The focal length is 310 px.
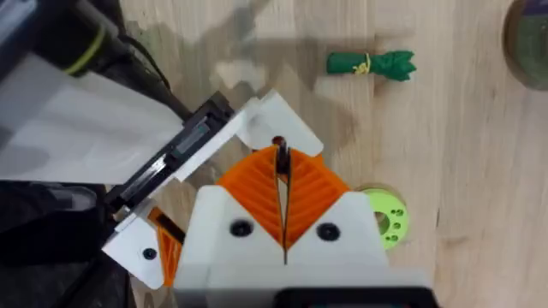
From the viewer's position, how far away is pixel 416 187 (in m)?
0.421

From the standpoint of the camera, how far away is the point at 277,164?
0.595 ft

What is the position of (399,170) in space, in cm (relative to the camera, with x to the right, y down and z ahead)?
(16.1, 2.8, 41.4)

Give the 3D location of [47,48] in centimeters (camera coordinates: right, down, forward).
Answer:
(-6.6, -2.9, 8.9)

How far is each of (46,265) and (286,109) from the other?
5.627ft

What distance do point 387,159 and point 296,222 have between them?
11.82 inches

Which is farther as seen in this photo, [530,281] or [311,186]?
[530,281]

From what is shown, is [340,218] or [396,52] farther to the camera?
[396,52]

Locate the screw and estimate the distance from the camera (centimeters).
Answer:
[281,162], 18.2 centimeters

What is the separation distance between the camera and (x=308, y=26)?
1.189 ft

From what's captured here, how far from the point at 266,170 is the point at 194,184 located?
272 mm

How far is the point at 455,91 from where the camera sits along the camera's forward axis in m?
0.384

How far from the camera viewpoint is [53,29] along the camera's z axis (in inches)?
3.43

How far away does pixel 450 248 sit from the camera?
0.448 m

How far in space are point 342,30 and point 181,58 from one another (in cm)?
19.2

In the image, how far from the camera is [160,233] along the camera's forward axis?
0.236m

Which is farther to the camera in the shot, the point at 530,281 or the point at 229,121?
the point at 530,281

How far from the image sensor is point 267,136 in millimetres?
217
